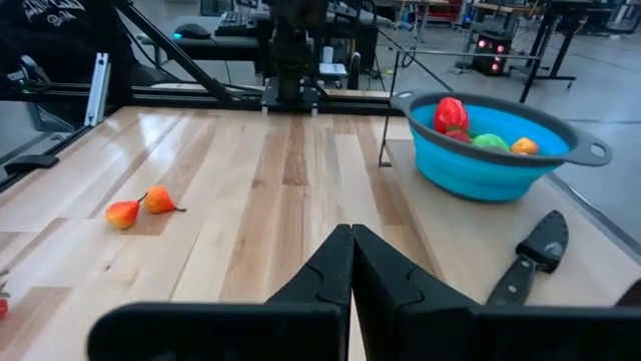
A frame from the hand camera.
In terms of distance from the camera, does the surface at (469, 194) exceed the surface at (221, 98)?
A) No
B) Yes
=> A
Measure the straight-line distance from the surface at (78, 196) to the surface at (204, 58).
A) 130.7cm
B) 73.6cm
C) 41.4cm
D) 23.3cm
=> B
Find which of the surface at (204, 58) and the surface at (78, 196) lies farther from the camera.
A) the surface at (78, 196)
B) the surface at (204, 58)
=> B
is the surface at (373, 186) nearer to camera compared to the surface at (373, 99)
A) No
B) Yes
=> B
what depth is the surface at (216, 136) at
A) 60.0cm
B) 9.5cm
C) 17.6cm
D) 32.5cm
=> A
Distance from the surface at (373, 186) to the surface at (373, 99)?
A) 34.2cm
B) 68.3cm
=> A
